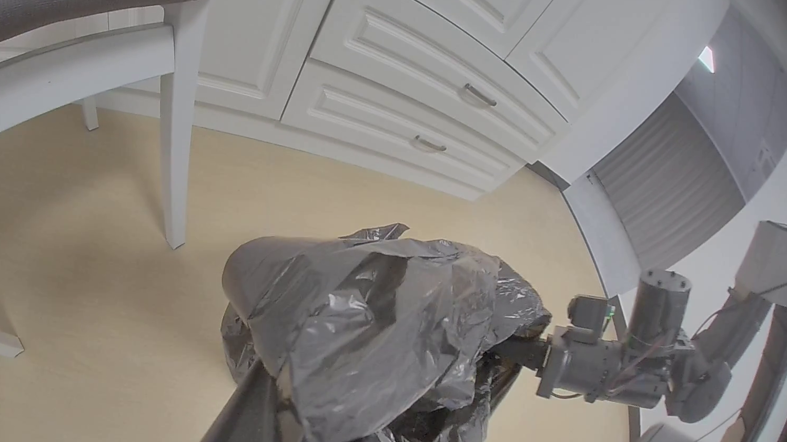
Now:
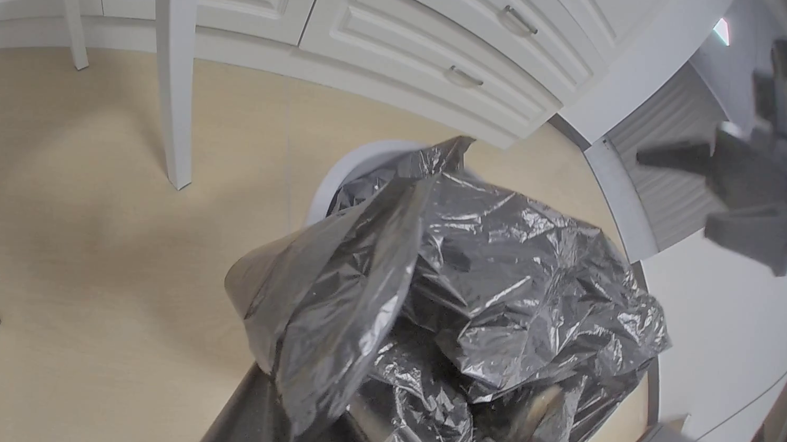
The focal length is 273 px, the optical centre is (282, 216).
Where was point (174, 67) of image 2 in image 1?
[175, 174]
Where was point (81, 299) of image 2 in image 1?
[95, 335]
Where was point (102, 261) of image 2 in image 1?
[112, 305]
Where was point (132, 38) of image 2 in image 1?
[139, 105]
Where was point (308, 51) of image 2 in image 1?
[288, 125]
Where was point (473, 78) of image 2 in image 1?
[436, 145]
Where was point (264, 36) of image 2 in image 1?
[251, 111]
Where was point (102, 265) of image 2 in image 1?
[112, 308]
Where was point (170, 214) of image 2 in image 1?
[167, 269]
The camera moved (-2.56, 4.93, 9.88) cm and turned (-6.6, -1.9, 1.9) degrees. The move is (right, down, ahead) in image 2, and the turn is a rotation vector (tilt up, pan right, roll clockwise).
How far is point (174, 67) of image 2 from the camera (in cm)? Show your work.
In image 1: (175, 174)
Lens distortion: too large to triangulate
Depth by eye ≈ 21.3 cm
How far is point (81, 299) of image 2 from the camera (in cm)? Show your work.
In image 1: (95, 335)
Lens distortion: too large to triangulate
Depth by eye ≈ 28.4 cm
